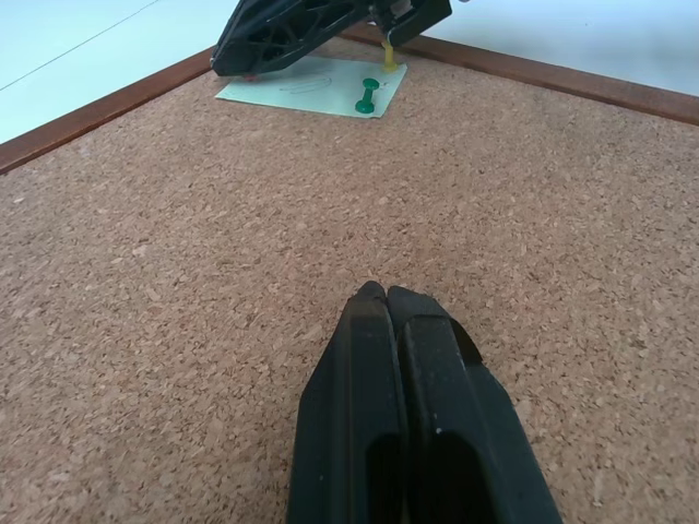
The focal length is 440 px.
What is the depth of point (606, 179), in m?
0.14
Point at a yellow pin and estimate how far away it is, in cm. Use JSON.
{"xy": [388, 51], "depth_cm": 19.9}
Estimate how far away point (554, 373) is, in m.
0.10
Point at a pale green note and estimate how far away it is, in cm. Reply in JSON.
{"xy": [318, 92], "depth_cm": 18.9}
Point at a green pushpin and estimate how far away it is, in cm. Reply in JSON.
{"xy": [368, 98], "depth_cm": 17.6}
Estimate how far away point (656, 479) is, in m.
0.08
